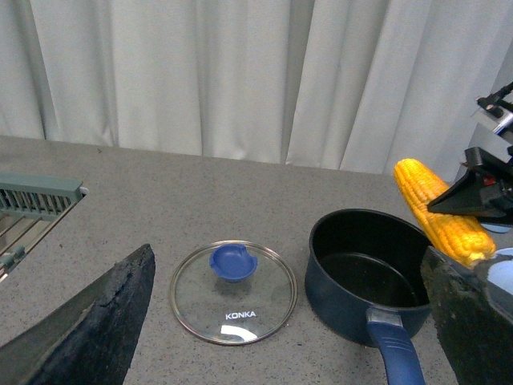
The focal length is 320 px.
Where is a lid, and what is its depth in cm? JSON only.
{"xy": [234, 289], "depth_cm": 42.7}
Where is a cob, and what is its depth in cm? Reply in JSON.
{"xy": [458, 236], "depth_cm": 28.3}
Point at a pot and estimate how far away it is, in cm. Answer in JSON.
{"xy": [364, 286], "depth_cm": 44.3}
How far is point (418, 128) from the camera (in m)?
0.667
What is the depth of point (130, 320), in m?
0.083
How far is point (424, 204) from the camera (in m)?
0.328
